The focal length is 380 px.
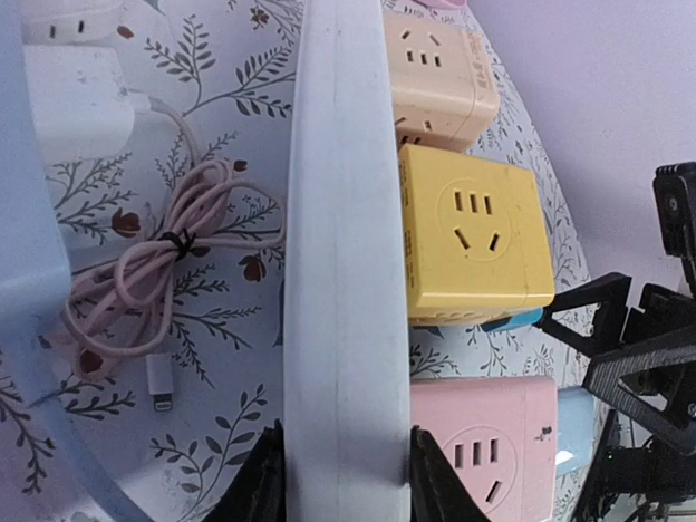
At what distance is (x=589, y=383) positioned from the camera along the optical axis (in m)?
0.139

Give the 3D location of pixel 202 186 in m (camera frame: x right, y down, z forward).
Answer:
(-0.061, -0.031, 0.149)

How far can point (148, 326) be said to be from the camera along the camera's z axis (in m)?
0.123

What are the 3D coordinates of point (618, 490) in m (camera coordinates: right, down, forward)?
(0.341, 0.291, 0.335)

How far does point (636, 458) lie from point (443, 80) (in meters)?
0.495

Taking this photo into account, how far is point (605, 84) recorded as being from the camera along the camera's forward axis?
1.332ft

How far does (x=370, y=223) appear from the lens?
0.313 ft

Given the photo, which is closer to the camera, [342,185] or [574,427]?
[342,185]

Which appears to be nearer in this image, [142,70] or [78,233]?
[78,233]

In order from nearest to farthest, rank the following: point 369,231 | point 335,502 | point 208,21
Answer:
point 335,502, point 369,231, point 208,21

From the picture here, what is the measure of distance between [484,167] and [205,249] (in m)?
0.114

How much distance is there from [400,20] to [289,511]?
0.186 meters

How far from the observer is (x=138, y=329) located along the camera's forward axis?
0.121 meters

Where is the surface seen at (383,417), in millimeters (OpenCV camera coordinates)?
(8, 36, 81)

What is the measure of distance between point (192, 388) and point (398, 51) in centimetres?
15.7

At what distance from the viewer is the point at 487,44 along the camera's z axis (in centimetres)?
44.2

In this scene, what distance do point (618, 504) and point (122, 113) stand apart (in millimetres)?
771

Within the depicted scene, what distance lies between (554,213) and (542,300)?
0.348 m

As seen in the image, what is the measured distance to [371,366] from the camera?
3.33 inches

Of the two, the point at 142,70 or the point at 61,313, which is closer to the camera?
the point at 61,313

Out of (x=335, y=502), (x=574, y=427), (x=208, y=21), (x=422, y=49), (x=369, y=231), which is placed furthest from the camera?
(x=208, y=21)

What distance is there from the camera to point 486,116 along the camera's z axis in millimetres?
152

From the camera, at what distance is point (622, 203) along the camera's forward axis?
44.6 cm
